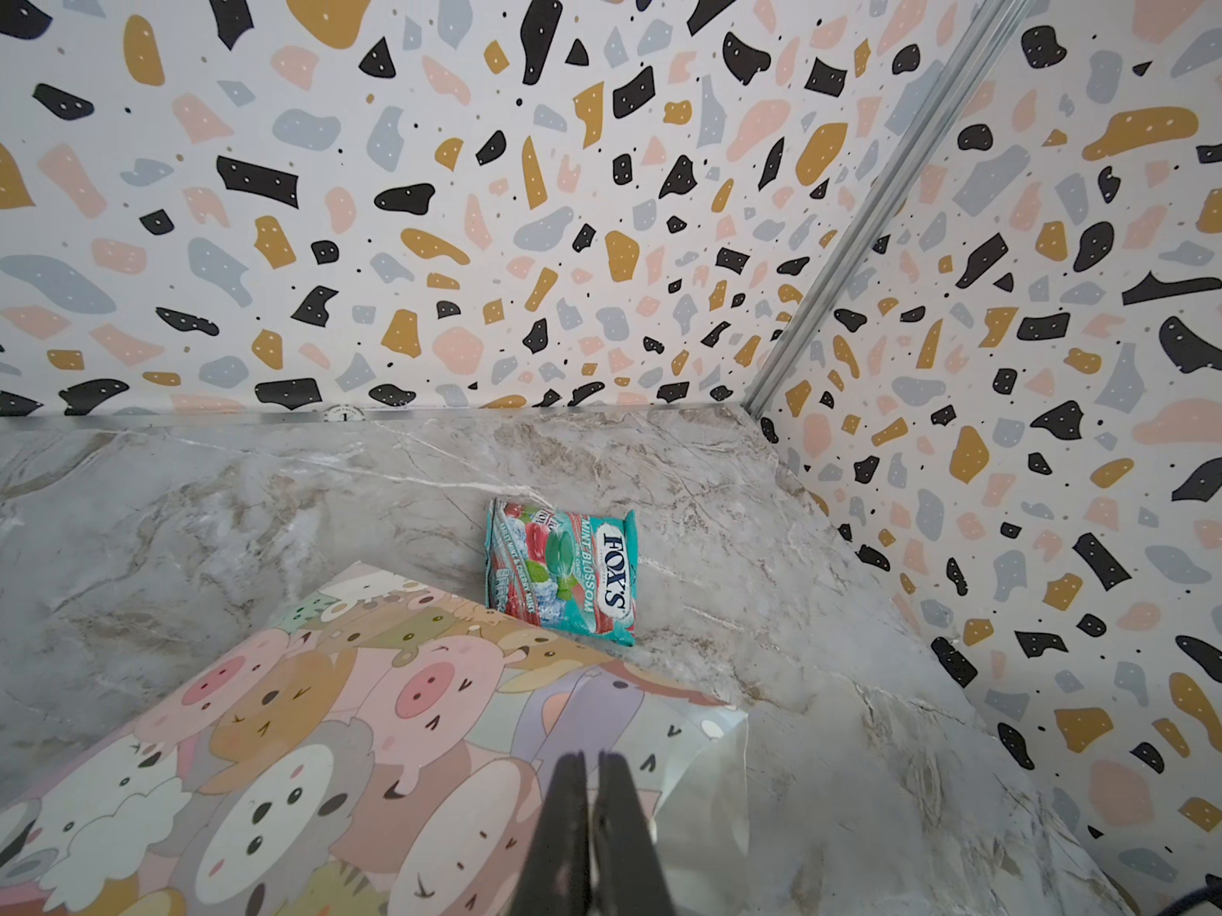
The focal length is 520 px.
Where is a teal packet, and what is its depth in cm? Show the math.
Location: (559, 558)
Edge pixels: (487, 565), (636, 579)
Size in pixels = sqrt((636 - 487)**2 + (579 - 565)**2) = 150 px
True size ~ 14.0 cm
Depth = focal length * true size / size in pixels = 520 * 14.0 / 150 = 48.5 cm
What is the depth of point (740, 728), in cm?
15.3
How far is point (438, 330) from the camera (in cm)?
56.0
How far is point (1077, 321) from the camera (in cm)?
53.8
